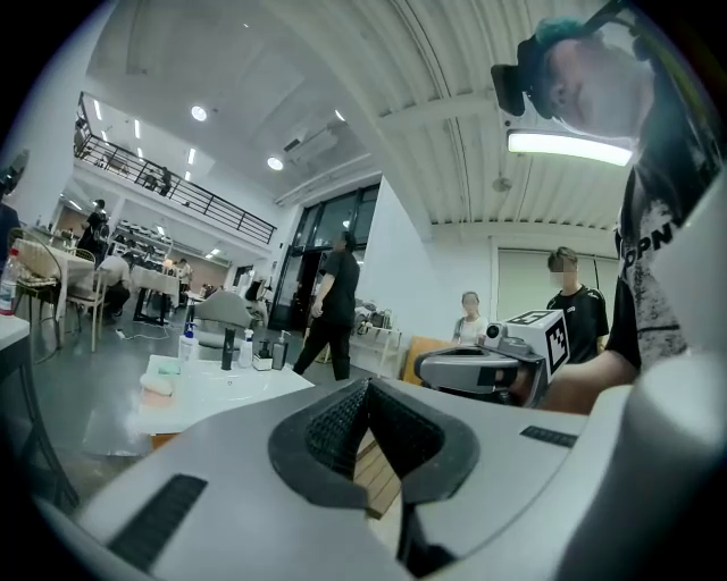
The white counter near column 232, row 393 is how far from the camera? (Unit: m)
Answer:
0.45 m.
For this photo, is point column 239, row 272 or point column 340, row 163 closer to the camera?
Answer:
Point column 340, row 163.
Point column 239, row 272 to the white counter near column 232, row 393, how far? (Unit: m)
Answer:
8.79 m.
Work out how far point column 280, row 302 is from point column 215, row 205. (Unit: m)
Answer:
4.03 m.
